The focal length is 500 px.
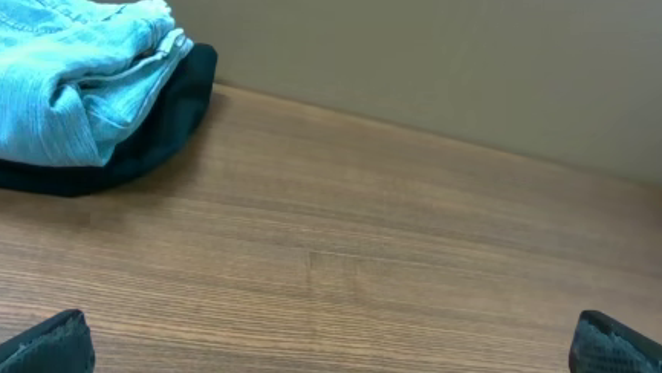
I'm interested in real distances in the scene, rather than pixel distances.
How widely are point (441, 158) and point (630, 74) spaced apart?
290mm

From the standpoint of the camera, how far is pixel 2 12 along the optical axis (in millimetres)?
419

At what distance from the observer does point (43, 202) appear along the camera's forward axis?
1.148 feet

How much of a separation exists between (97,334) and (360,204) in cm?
25.6

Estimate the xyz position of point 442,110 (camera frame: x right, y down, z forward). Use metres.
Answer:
(0.148, -0.101, 0.653)

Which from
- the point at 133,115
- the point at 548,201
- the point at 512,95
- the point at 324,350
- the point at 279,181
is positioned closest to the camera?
the point at 324,350

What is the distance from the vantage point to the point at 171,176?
0.419 meters

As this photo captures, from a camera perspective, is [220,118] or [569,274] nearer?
[569,274]

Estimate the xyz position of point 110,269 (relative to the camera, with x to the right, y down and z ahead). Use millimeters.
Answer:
(-140, 53, 319)

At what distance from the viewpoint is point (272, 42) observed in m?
0.577

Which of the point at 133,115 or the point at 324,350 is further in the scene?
the point at 133,115

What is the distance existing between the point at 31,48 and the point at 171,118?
0.401ft

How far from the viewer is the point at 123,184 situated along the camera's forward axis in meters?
0.389

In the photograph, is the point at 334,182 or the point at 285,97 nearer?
the point at 334,182

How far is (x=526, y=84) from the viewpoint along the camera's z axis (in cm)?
64.0

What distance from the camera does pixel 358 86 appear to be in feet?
2.035

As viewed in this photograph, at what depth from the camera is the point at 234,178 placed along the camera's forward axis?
1.455 ft

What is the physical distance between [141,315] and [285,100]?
369mm

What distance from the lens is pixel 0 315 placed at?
0.272 metres

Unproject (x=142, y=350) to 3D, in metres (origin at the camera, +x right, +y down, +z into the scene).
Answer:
(-0.104, 0.091, 0.280)

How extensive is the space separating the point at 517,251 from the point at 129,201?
1.164 ft

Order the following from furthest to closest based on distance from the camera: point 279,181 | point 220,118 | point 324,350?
1. point 220,118
2. point 279,181
3. point 324,350

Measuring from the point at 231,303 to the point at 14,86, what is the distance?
0.186 meters
